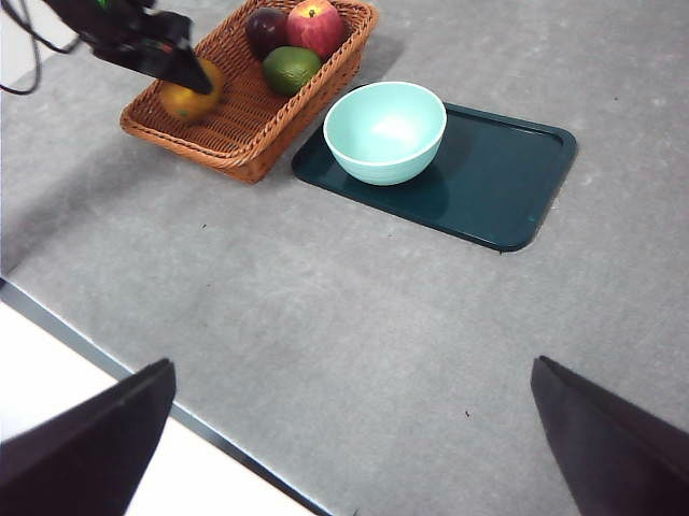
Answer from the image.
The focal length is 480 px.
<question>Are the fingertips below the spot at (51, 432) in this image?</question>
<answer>No.</answer>
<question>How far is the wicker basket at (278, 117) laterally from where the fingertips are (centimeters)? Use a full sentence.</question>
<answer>Measured left/right from the fingertips, the wicker basket at (278, 117) sits 7.6 cm left.</answer>
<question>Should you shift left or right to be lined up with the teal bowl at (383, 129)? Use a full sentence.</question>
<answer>To bring the tool in line with the teal bowl at (383, 129), nudge it right.</answer>
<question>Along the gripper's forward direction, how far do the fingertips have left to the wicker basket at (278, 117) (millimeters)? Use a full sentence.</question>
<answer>The approach-axis offset between the TCP and the wicker basket at (278, 117) is 411 mm.</answer>
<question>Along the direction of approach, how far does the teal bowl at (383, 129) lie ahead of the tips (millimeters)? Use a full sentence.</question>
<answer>Ignoring sideways offset, the teal bowl at (383, 129) is ahead of the fingertips along the tool axis by 431 mm.</answer>
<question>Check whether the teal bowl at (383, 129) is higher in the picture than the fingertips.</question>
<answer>Yes.</answer>
